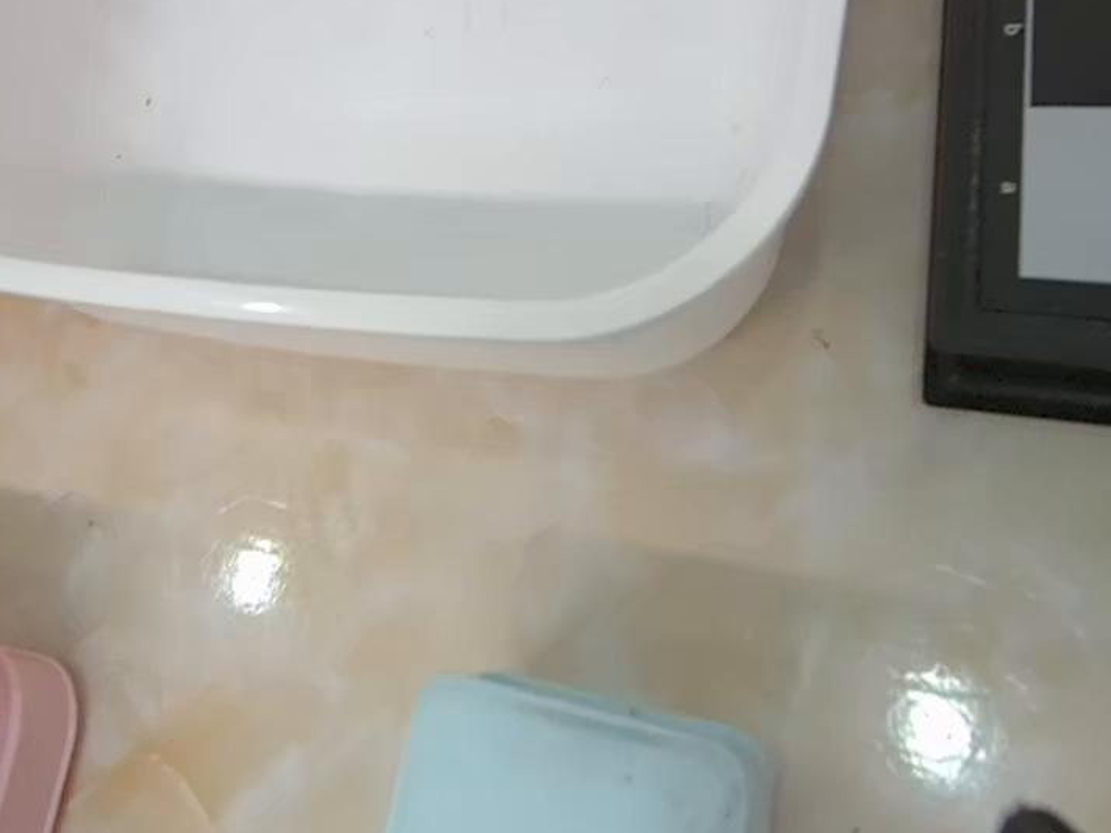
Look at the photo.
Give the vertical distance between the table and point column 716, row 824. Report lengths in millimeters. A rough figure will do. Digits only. 52
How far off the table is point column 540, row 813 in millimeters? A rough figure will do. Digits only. 52
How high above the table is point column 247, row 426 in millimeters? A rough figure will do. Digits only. 0
